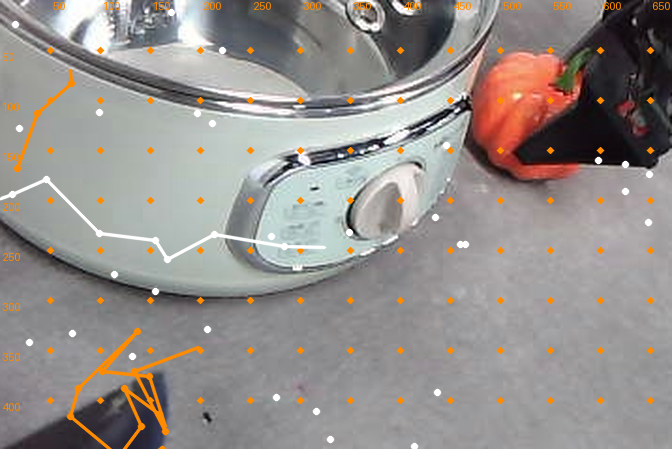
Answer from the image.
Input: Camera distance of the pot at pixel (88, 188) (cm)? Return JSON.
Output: {"value_cm": 33.7}
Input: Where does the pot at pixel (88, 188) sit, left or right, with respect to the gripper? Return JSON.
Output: {"value": "left"}
